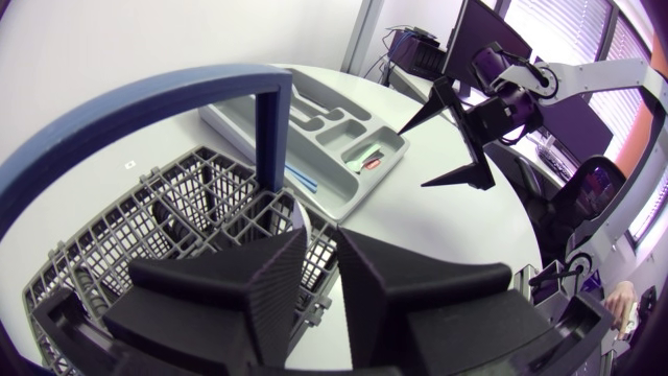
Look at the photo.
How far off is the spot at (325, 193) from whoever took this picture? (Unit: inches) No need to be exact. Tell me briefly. The spot at (325, 193) has a depth from the camera of 13 inches.
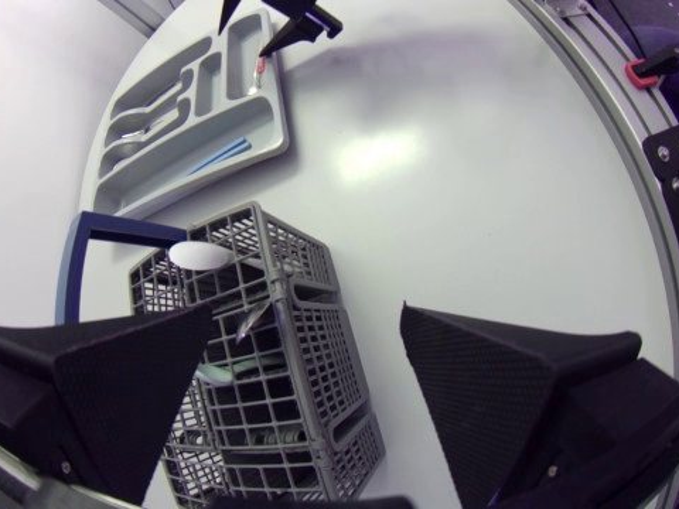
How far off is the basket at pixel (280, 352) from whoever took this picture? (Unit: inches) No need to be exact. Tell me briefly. The basket at pixel (280, 352) has a depth from the camera of 7 inches.
